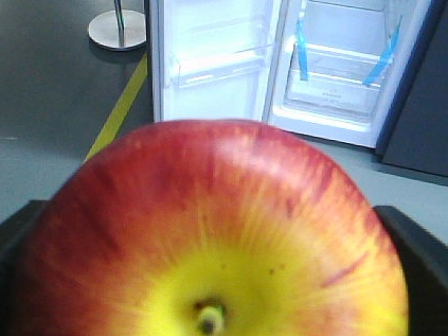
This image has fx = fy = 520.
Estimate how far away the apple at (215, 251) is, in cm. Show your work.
Real size ≈ 6.5 cm
Edges: (21, 251), (395, 251)
Size in pixels = 395 - 21 = 374 px
Distance = focal length · real size / size in pixels = 520 · 6.5 / 374 = 9.0 cm
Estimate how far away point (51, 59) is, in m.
2.04
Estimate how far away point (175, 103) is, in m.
1.46
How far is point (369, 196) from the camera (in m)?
1.62
